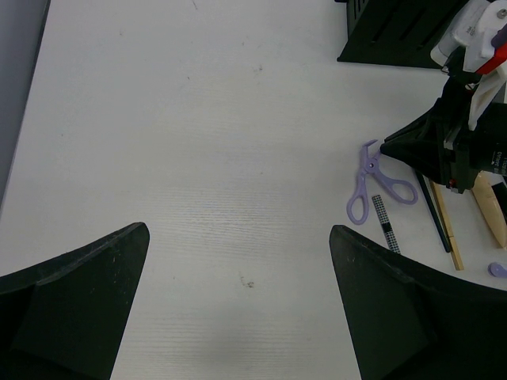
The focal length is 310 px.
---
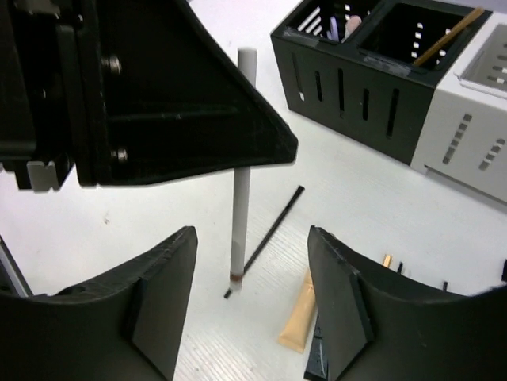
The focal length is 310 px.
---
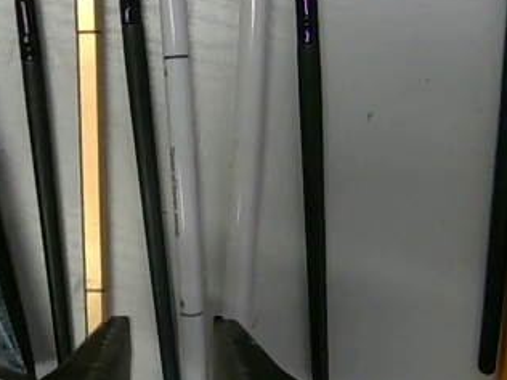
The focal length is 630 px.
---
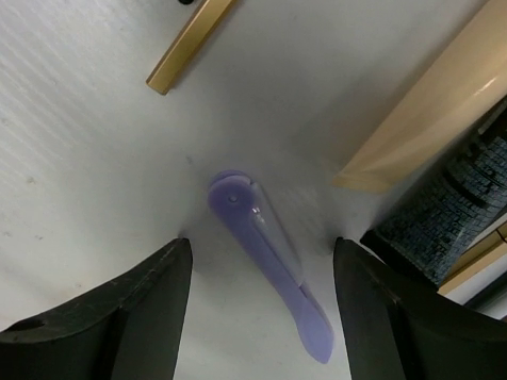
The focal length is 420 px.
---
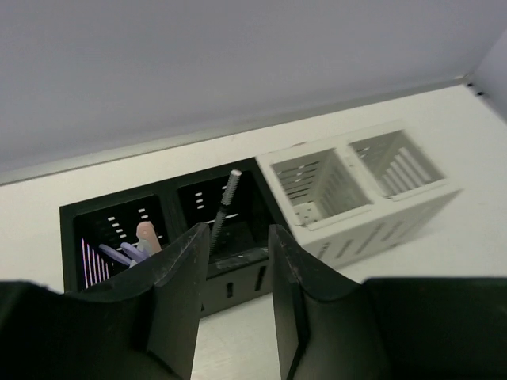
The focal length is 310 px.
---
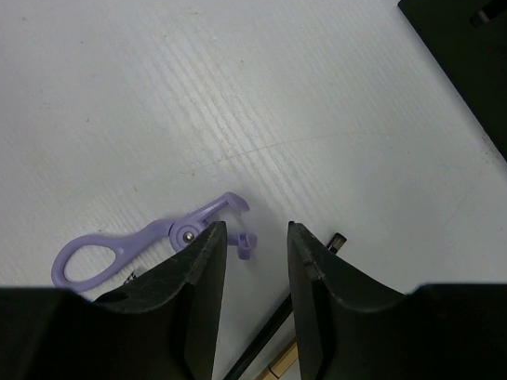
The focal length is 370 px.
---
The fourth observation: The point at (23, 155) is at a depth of 12.9 centimeters.
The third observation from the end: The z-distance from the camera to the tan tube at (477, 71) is 9.7 centimeters.
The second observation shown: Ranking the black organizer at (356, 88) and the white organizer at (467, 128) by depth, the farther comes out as the black organizer.
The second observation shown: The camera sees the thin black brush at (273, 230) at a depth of 37.7 centimeters.
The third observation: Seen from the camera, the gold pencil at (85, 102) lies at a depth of 17.3 centimeters.
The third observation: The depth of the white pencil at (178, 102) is 17.6 centimeters.
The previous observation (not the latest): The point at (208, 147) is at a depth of 49.3 centimeters.
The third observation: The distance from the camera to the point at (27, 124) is 17.7 centimeters.
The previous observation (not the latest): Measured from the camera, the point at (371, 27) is 46.7 centimeters away.
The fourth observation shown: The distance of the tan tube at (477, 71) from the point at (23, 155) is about 12.9 centimeters.
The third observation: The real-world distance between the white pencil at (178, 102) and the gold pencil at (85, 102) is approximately 2.6 centimeters.
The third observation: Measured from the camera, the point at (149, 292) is 18.7 centimeters away.
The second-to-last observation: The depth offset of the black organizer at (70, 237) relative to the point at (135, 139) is -24.0 centimeters.
